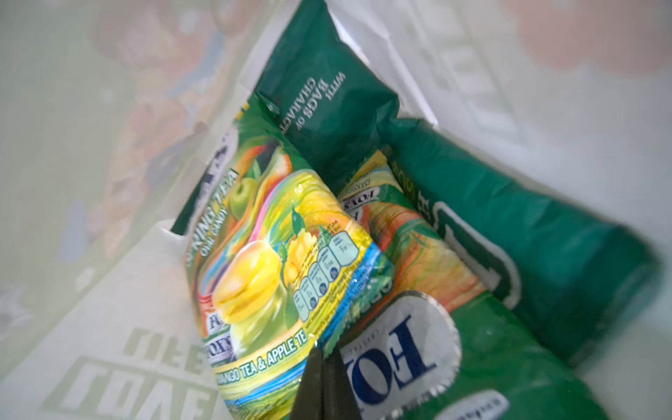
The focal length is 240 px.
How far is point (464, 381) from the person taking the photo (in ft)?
0.268

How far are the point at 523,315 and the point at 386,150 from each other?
0.404ft

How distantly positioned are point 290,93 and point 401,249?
0.117m

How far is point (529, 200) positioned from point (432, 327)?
0.058 m

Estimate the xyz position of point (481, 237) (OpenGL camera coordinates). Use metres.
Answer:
(0.066, -0.005, -0.099)

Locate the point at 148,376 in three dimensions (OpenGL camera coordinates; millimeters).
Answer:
(-102, -81, -136)

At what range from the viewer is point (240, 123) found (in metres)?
0.142

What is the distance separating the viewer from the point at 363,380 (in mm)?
104

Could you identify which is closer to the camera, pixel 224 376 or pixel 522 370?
pixel 522 370

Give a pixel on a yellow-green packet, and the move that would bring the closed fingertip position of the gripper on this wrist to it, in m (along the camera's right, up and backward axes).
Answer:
(277, 254), offset (-0.022, 0.037, -0.019)

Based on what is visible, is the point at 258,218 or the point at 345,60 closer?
the point at 258,218

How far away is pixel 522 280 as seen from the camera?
0.084m

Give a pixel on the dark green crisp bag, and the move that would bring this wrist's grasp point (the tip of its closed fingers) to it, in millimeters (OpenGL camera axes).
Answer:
(545, 236), offset (76, 47, 15)

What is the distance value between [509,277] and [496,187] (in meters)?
0.034

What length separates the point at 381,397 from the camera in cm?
9.7

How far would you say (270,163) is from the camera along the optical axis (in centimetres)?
12.2

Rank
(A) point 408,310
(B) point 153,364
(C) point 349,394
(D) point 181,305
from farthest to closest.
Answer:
(D) point 181,305 → (B) point 153,364 → (A) point 408,310 → (C) point 349,394

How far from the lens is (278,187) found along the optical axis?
11.7 centimetres

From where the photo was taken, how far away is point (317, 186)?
0.110m
